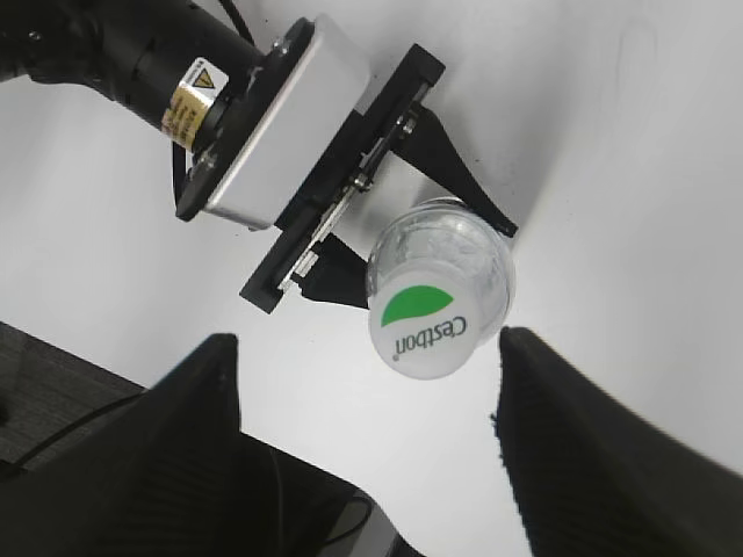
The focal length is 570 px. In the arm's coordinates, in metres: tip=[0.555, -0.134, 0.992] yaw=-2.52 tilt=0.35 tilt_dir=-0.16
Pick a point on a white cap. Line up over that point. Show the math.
White cap: at (424, 313)
Spot straight below the gripper: (397, 330)
Offset right in the picture ≈ 0.006 m
Offset up in the picture ≈ 0.005 m
Picture right, in the arm's axes = (cos(yaw), sin(yaw)) = (cos(-2.52), sin(-2.52)) = (-0.813, -0.582)
Picture up, in the arm's axes = (-sin(yaw), cos(yaw)) = (0.582, -0.813)
Move = offset right × picture right + offset up × picture up = 0.006 × (-0.813, -0.582) + 0.005 × (0.582, -0.813) = (-0.002, -0.008) m
New position = tip + move = (0.555, -0.134) + (-0.002, -0.008) = (0.553, -0.142) m
Length of the move = √((-0.002)² + (-0.008)²) = 0.008 m
Lined up before moving (within 0.02 m)? 0.008 < 0.02, so yes
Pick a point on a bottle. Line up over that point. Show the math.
Bottle: at (439, 273)
Spot straight below the gripper: (397, 330)
Offset right in the picture ≈ 0.010 m
Offset up in the picture ≈ 0.015 m
Picture right, in the arm's axes = (cos(yaw), sin(yaw)) = (cos(-2.52), sin(-2.52)) = (-0.813, -0.582)
Picture up, in the arm's axes = (-sin(yaw), cos(yaw)) = (0.582, -0.813)
Move = offset right × picture right + offset up × picture up = 0.010 × (-0.813, -0.582) + 0.015 × (0.582, -0.813) = (0.001, -0.018) m
New position = tip + move = (0.555, -0.134) + (0.001, -0.018) = (0.556, -0.152) m
Length of the move = √(0.001² + (-0.018)²) = 0.018 m
Lined up before moving (within 0.02 m)? 0.018 < 0.02, so yes
